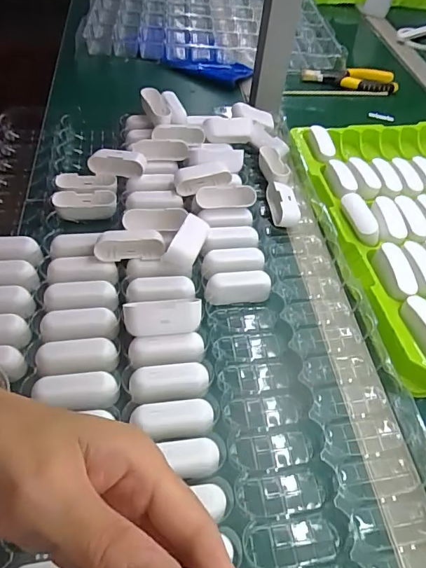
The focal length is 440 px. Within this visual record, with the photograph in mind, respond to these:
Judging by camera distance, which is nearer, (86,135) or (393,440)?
(393,440)

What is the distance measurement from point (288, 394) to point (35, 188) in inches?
14.29

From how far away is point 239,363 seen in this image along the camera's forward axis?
1.293ft

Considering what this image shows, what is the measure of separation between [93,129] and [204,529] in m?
0.544

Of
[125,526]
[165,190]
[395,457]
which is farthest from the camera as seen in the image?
[165,190]

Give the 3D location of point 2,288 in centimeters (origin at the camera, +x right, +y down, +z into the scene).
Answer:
(-18.9, 0.3, 39.9)

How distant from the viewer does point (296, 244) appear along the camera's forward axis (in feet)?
1.623

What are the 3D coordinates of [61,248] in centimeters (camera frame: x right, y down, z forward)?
(-14.9, -3.5, 43.4)

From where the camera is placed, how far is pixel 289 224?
1.625 feet

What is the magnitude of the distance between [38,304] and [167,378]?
0.452ft

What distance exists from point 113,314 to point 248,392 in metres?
0.136

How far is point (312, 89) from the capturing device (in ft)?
2.407

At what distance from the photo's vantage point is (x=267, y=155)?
0.552 metres

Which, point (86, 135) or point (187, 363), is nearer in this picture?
point (187, 363)

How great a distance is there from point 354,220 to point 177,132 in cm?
24.1

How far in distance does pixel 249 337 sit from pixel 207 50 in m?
0.552

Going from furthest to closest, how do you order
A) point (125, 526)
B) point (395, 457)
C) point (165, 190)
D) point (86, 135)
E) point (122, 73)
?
point (122, 73) → point (86, 135) → point (165, 190) → point (395, 457) → point (125, 526)

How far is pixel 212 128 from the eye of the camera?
553mm

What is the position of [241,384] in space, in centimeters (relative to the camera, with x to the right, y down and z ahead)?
(2.5, 8.7, 38.3)

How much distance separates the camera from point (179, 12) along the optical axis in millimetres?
835

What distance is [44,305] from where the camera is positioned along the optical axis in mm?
396

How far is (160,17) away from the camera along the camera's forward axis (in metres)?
0.830

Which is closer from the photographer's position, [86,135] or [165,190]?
[165,190]
